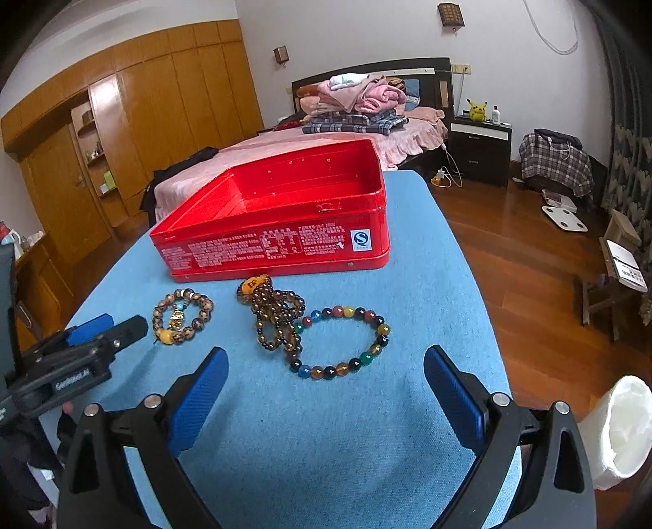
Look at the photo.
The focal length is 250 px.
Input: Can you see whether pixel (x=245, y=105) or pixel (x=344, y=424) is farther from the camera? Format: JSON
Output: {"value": "pixel (x=245, y=105)"}
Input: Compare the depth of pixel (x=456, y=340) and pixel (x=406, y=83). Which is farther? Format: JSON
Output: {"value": "pixel (x=406, y=83)"}
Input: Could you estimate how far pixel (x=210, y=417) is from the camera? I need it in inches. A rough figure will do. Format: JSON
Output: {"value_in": 5}
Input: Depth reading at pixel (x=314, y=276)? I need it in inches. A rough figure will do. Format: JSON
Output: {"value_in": 9}
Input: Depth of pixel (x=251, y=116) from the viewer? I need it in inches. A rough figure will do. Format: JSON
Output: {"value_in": 119}
